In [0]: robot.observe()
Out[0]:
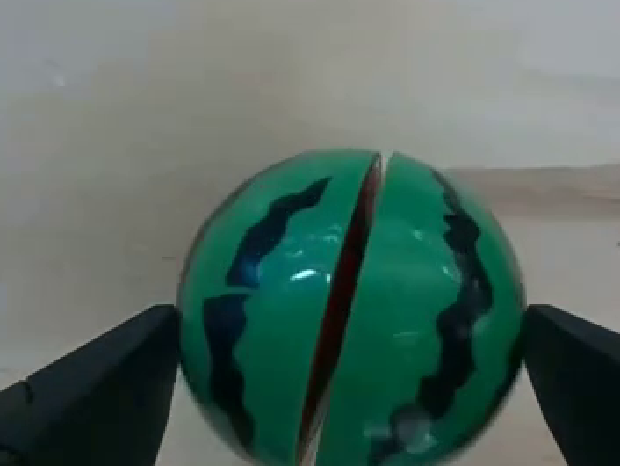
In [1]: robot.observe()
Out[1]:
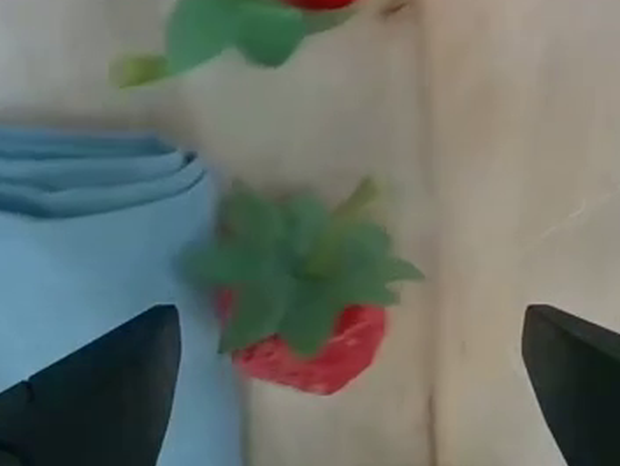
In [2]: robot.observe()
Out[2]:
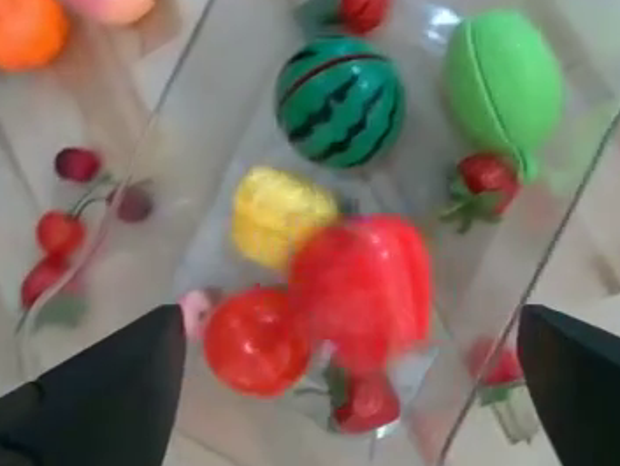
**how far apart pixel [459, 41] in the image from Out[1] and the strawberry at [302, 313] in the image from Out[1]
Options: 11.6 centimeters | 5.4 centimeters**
5.4 centimeters

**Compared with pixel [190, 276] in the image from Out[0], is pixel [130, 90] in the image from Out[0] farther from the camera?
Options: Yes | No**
Yes

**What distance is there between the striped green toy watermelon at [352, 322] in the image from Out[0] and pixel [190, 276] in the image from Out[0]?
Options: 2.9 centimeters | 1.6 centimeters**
2.9 centimeters

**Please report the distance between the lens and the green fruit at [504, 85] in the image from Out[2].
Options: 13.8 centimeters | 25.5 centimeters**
25.5 centimeters

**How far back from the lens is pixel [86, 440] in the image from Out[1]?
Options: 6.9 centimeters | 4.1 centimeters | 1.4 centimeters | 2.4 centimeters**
6.9 centimeters

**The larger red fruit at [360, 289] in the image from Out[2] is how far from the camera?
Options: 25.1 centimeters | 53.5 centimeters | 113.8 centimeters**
25.1 centimeters

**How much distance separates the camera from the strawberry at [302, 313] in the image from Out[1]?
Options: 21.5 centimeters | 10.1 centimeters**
10.1 centimeters

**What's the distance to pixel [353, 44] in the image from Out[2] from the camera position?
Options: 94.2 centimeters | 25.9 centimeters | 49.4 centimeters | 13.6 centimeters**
25.9 centimeters

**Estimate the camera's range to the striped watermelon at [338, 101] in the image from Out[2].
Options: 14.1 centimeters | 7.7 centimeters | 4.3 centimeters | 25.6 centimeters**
25.6 centimeters

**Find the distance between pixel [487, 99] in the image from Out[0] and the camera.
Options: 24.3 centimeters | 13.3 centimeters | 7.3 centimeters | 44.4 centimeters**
13.3 centimeters

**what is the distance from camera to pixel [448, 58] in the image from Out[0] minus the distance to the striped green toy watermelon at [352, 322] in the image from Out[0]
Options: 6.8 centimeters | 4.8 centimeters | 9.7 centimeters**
4.8 centimeters

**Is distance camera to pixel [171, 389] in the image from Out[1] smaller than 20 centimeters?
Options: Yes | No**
Yes

